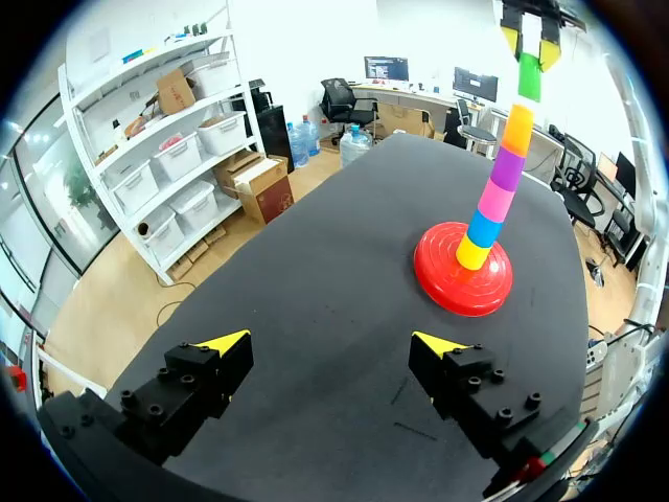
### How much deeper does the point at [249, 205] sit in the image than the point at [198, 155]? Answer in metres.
0.41 metres.

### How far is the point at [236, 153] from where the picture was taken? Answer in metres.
1.43 metres.

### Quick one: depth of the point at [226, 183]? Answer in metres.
1.48 metres.

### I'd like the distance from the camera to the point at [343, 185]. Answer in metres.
0.50 metres.

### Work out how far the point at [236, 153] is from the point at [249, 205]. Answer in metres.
0.45 metres.

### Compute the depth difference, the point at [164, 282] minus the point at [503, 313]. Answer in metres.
1.04 metres.

